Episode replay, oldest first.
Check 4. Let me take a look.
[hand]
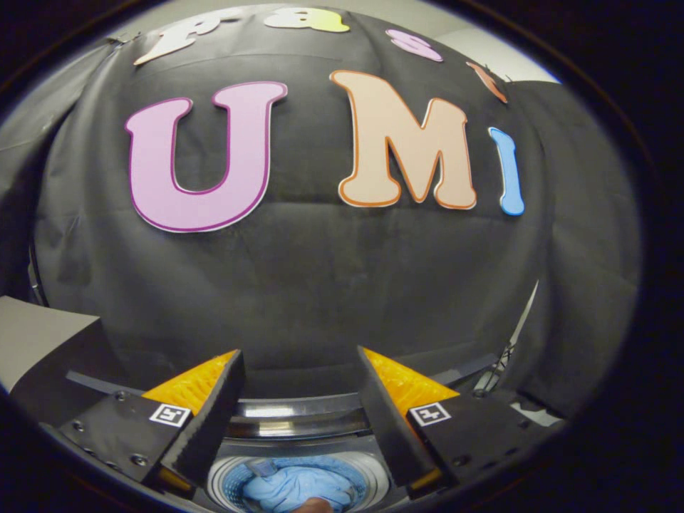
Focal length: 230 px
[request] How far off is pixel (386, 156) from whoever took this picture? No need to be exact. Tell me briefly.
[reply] Close to 13 in.
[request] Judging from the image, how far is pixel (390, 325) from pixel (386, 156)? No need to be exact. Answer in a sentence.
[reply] My estimate is 14 in.
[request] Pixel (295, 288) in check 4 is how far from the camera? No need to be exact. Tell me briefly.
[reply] Roughly 15 in from the viewpoint.
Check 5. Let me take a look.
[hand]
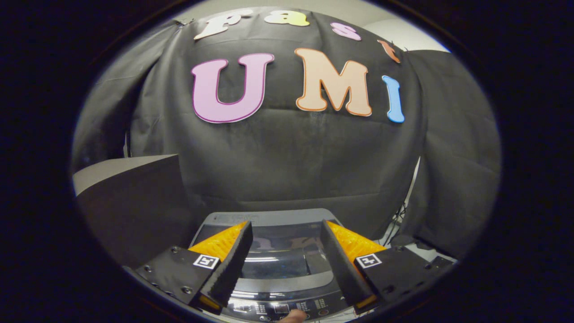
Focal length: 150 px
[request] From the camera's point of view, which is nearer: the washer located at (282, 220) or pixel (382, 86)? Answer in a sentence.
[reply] The washer located at (282, 220) sits closer.
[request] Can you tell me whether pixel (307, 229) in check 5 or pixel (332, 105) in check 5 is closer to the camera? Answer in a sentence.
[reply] I'd say pixel (307, 229) in check 5.
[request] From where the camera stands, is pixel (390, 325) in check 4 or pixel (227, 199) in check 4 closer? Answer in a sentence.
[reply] The closer one is pixel (227, 199) in check 4.
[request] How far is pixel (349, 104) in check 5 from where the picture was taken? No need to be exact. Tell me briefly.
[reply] Roughly 18 in from the viewpoint.
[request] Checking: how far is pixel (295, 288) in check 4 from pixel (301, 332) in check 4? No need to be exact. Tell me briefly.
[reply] Roughly 4 in in a straight line.
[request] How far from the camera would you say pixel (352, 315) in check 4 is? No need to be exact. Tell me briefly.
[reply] Looks like 16 in.
